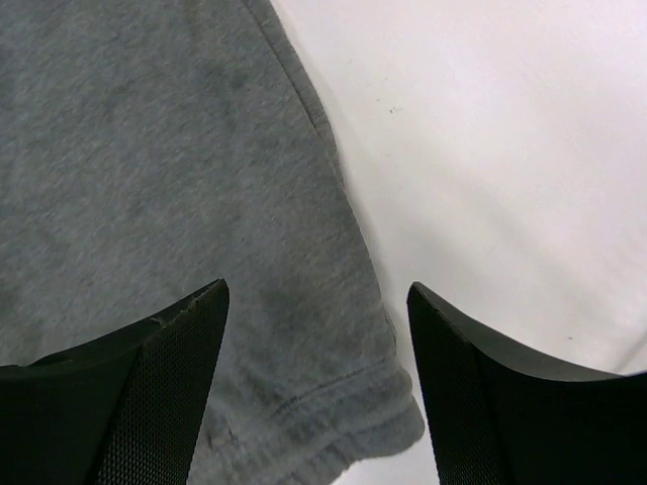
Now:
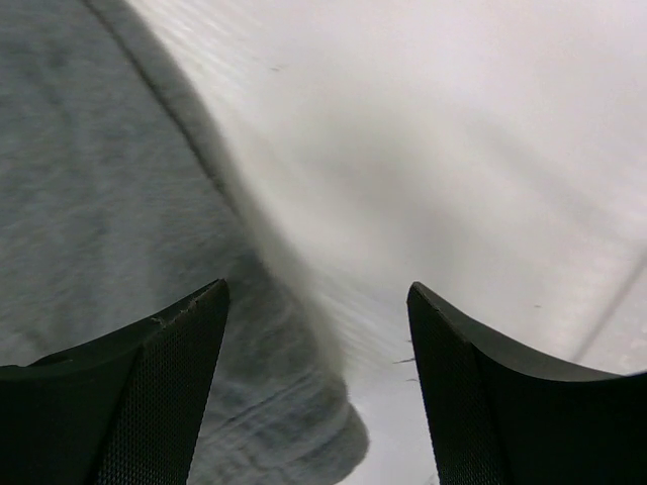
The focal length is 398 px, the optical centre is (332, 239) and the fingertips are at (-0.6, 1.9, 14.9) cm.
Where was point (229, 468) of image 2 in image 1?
[313, 426]
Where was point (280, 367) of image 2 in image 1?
[368, 347]
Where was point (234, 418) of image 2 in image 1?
[323, 385]
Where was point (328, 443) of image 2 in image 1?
[395, 417]
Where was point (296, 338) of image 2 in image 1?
[383, 327]
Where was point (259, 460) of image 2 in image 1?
[338, 423]
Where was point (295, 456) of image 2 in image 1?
[368, 425]
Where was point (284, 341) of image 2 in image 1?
[374, 326]
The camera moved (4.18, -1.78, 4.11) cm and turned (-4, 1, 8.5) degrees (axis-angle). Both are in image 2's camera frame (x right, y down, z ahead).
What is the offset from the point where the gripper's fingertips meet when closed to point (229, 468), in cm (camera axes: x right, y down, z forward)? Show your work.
Same point in image 1: (313, 426)
Lens distortion: small
With the camera's turn undone = (313, 426) rotated by (4, -1, -8.5) degrees = (332, 394)
Shift in x = 332 - 229 = 103 px
Pixels from centre = 332 - 332 = 0 px
Depth = (focal length * move right - pixels from centre * move ahead) / shift = (398 * 4.18 - 0 * 4.11) / 103 = (1663.64 - 0) / 103 = 1663.64 / 103 = 16.2 cm
Right of the camera = (x - centre x) * depth / focal length = (229 - 332) * 16.2 / 398 = -4.2 cm
Down from the camera = (y - centre y) * depth / focal length = (468 - 239) * 16.2 / 398 = 9.3 cm
Offset = (right, down, depth) - fingertips = (-4.2, 9.3, 16.2) - (-0.6, 1.9, 14.9) = (-3.6, 7.4, 1.3) cm
Would the fingertips close on that exact spot? no
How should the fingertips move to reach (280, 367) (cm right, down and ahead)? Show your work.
Same point in image 1: (368, 347)
Lens distortion: small
With the camera's turn undone = (368, 347) rotated by (4, -1, -8.5) degrees = (374, 312)
Shift in x = 374 - 280 = 94 px
Pixels from centre = 374 - 332 = 42 px
Depth = (focal length * move right - pixels from centre * move ahead) / shift = (398 * 4.18 - 42 * 4.11) / 94 = (1663.64 - 172.62) / 94 = 1491.02 / 94 = 15.9 cm
Right of the camera = (x - centre x) * depth / focal length = (280 - 332) * 15.9 / 398 = -2.1 cm
Down from the camera = (y - centre y) * depth / focal length = (367 - 239) * 15.9 / 398 = 5.1 cm
Offset = (right, down, depth) - fingertips = (-2.1, 5.1, 15.9) - (-0.6, 1.9, 14.9) = (-1.5, 3.2, 1.0) cm
Would the fingertips close on that exact spot? no
